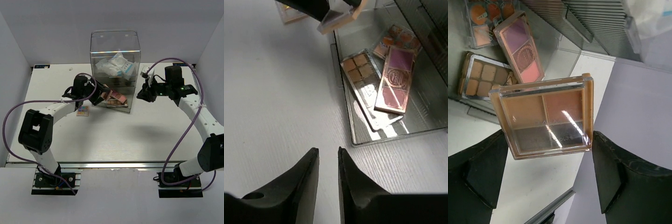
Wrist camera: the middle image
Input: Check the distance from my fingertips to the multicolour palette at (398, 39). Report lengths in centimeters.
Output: About 30.5 cm.
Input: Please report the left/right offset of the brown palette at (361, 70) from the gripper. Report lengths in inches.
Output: Right: 1.7 in.
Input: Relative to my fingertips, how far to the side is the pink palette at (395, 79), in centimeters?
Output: Right: 9.2 cm.
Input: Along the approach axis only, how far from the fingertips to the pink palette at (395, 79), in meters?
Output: About 0.203 m.
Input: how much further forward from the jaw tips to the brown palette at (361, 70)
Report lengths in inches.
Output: About 9.1 in.
